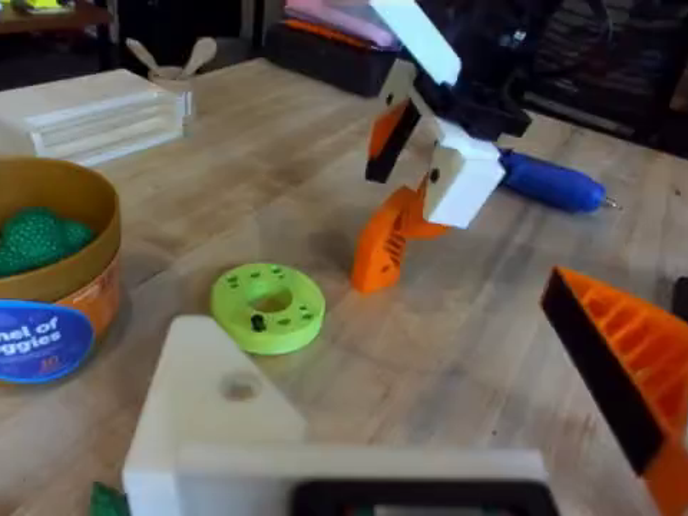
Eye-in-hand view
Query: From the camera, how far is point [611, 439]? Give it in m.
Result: about 0.372 metres
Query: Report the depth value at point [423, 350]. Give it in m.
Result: about 0.410 metres
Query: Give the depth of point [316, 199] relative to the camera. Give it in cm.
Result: about 57.8 centimetres
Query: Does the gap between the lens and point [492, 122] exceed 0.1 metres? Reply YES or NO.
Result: YES
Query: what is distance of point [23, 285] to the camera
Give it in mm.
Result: about 262 millimetres
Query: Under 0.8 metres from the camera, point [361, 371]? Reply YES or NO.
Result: YES
